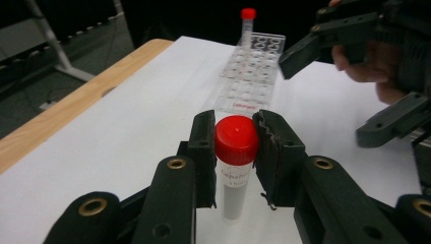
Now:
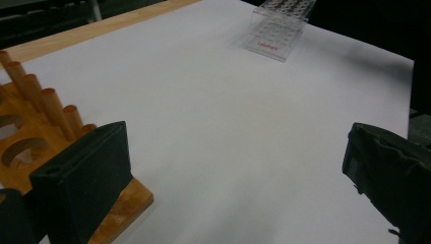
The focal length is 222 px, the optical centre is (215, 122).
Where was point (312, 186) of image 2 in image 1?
out of view
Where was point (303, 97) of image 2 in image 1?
hidden
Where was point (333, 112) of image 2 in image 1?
hidden
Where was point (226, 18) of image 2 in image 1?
[192, 70]
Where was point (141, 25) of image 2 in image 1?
[101, 105]
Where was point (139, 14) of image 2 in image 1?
[99, 84]
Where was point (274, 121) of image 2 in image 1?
[268, 218]
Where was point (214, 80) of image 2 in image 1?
hidden
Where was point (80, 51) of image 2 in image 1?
[32, 165]
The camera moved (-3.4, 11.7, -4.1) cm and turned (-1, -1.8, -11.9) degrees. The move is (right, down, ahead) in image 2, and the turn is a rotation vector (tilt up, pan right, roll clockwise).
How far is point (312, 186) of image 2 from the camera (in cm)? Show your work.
In image 1: out of view, so can't triangulate
Depth ≈ 22.8 cm
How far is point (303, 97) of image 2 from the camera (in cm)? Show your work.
In image 1: hidden, so can't triangulate
Depth ≈ 33.5 cm
